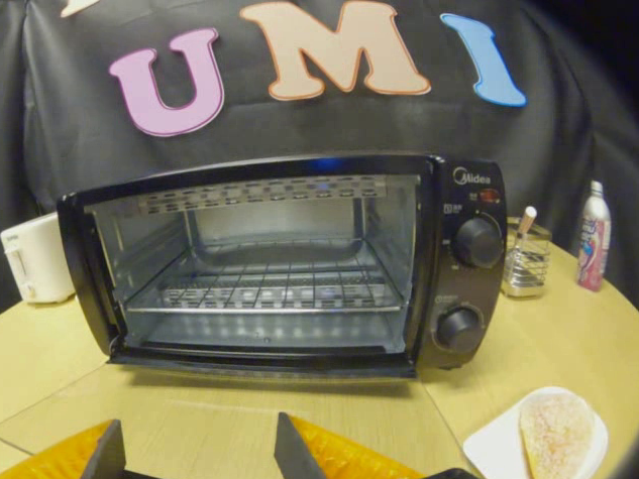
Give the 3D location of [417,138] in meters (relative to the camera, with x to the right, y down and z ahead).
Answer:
(0.232, -0.257, 0.687)

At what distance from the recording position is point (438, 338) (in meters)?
0.245

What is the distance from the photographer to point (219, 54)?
0.631 m

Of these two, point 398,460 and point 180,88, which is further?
point 180,88

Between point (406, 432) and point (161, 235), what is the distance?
33.6 cm

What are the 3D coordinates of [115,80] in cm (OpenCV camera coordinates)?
(-45.7, -50.7, 64.4)

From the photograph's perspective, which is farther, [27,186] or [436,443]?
[27,186]

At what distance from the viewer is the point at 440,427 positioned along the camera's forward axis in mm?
210

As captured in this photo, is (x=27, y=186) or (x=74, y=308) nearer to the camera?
(x=74, y=308)

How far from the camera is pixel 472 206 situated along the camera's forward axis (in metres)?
0.212

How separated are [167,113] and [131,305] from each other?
2.013ft

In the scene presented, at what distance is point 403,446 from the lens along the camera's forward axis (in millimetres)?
193

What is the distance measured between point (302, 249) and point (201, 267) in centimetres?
14.2

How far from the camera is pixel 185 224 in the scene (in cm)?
41.8

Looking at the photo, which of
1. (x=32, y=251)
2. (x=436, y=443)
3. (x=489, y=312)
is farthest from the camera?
(x=32, y=251)

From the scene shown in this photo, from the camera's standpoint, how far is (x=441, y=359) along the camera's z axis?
0.841ft

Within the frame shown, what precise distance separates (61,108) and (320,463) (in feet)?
3.328

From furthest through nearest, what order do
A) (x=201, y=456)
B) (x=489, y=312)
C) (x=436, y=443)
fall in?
(x=489, y=312) → (x=436, y=443) → (x=201, y=456)

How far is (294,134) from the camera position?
687 mm

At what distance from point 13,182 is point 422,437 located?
1.043 meters

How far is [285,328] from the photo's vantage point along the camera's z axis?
0.293 meters

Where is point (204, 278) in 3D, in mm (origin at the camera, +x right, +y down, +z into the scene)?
(-140, 55, 385)

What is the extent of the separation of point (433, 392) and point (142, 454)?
246 millimetres
